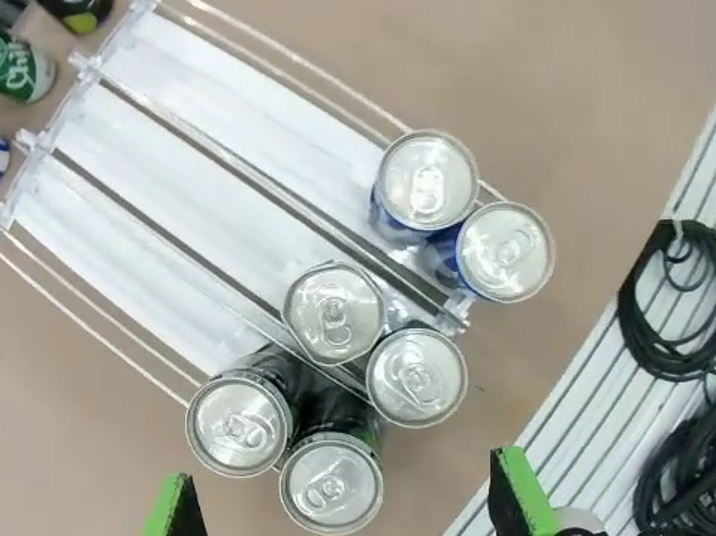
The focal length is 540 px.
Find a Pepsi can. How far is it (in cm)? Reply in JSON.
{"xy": [426, 179], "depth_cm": 26.5}
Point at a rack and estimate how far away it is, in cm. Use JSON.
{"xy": [201, 169], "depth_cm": 39.7}
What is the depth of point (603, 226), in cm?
40.6
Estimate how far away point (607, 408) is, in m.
0.556
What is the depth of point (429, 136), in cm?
26.5
